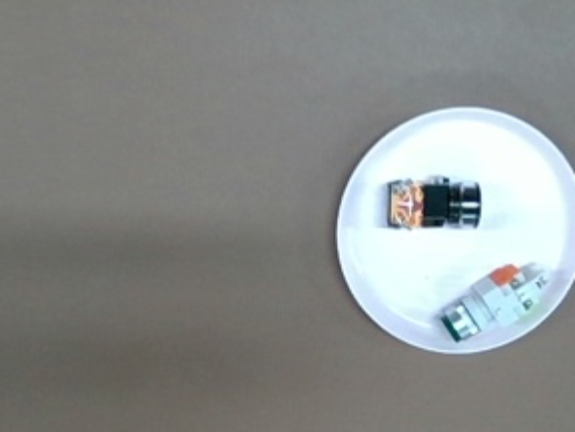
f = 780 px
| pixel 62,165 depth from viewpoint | 59.6 centimeters |
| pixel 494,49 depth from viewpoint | 57.9 centimeters |
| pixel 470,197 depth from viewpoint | 56.6 centimeters |
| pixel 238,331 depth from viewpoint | 60.9 centimeters |
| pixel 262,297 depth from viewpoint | 60.5 centimeters |
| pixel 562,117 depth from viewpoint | 58.3 centimeters |
